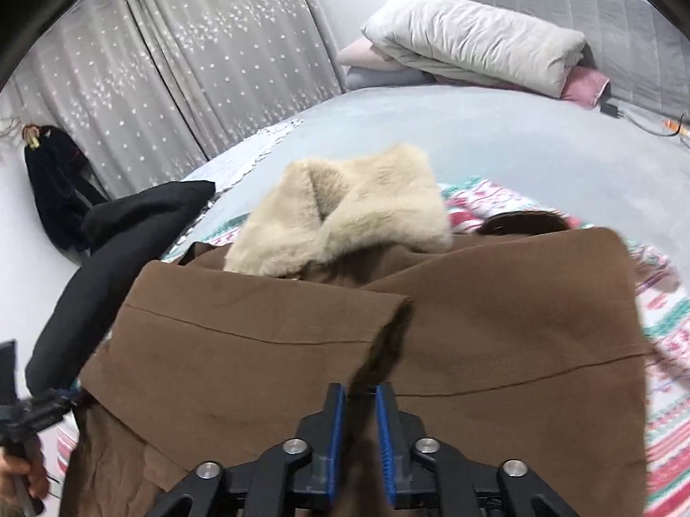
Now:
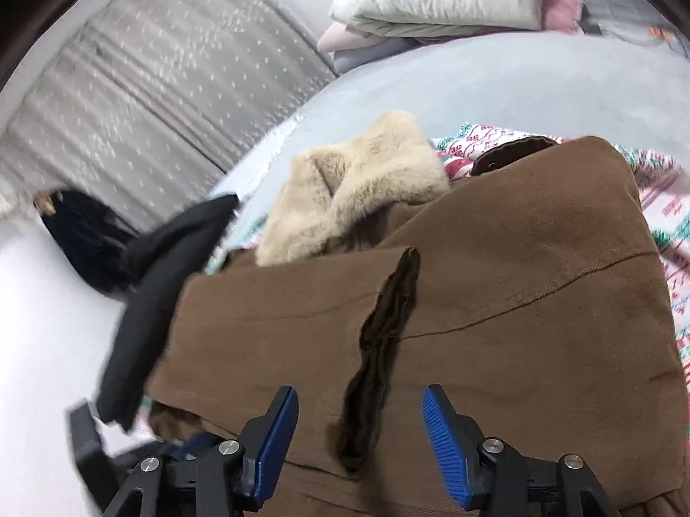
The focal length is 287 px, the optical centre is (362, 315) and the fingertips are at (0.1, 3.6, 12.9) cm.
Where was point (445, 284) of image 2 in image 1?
[436, 346]
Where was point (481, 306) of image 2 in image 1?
[472, 377]
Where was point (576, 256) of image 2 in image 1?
[576, 346]
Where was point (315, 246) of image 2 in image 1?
[293, 266]
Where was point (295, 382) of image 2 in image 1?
[257, 418]
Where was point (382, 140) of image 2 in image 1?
[391, 172]
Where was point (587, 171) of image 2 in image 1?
[599, 265]
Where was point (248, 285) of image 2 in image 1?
[212, 289]
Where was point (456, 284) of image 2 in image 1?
[449, 349]
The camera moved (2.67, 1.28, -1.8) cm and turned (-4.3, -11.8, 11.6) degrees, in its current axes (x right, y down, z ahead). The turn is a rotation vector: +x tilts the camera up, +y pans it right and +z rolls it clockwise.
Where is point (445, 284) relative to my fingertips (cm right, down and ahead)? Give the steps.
Same point in image 1: (436, 346)
Lens distortion: small
Corrected for the turn = (436, 346) rotated by (4.3, 11.8, -11.6) degrees = (506, 303)
Parallax in x = 506 − 445 = 61 px
Pixels from centre = 506 − 362 = 144 px
Depth = (focal length × move right − pixels from centre × move ahead) ÷ parallax = (287 × 2.67 − 144 × (-1.8)) ÷ 61 = (766.29 − (-259.2)) ÷ 61 = 1025.49 ÷ 61 = 16.8 cm
Right of the camera = (x − centre x) × depth ÷ focal length = (445 − 362) × 16.8 ÷ 287 = 4.9 cm
Down from the camera = (y − centre y) × depth ÷ focal length = (284 − 315) × 16.8 ÷ 287 = -1.8 cm
From the fingertips = (right, down, depth) − fingertips = (4.9, -1.8, 16.8) − (0.1, 3.6, 12.9) = (4.8, -5.4, 3.9) cm
Is that point where the fingertips would close? no
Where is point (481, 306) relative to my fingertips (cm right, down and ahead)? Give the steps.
Same point in image 1: (472, 377)
Lens distortion: small
Corrected for the turn = (472, 377) rotated by (4.3, 11.8, -11.6) degrees = (554, 329)
Parallax in x = 554 − 481 = 73 px
Pixels from centre = 554 − 362 = 192 px
Depth = (focal length × move right − pixels from centre × move ahead) ÷ parallax = (287 × 2.67 − 192 × (-1.8)) ÷ 73 = (766.29 − (-345.6)) ÷ 73 = 1111.89 ÷ 73 = 15.2 cm
Right of the camera ≈ 6.7 cm
Down from the camera ≈ -0.5 cm
From the fingertips = (right, down, depth) − fingertips = (6.7, -0.5, 15.2) − (0.1, 3.6, 12.9) = (6.6, -4.1, 2.3) cm
Is that point where the fingertips would close? no
